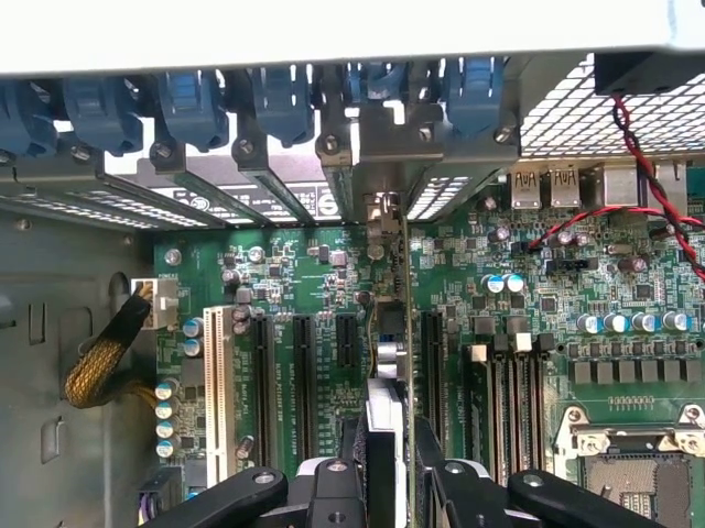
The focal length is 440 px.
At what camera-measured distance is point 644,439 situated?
20.5 centimetres

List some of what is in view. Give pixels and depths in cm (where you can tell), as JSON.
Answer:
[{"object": "gpu", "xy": [389, 351]}, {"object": "motherboard", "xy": [528, 285], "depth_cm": 21.1}]

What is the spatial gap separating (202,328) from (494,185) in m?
0.155

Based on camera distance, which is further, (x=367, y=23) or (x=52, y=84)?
(x=52, y=84)

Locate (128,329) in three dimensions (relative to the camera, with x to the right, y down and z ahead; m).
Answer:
(-0.081, 0.022, 0.157)

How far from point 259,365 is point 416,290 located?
85 mm

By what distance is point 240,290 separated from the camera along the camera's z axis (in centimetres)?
21.3

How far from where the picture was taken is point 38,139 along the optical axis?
9.7cm

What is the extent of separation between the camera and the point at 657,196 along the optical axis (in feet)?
0.323

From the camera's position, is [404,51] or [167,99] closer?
[404,51]

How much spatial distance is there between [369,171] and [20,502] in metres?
0.154

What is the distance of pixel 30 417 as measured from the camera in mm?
145

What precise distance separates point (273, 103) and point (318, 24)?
0.031 m

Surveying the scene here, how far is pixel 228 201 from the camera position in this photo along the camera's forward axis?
0.508 feet

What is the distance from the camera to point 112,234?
195 millimetres

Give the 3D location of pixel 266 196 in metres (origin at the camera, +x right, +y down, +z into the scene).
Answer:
(-0.030, -0.025, 0.151)

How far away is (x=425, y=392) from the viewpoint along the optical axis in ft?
0.687

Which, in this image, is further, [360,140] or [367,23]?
[360,140]
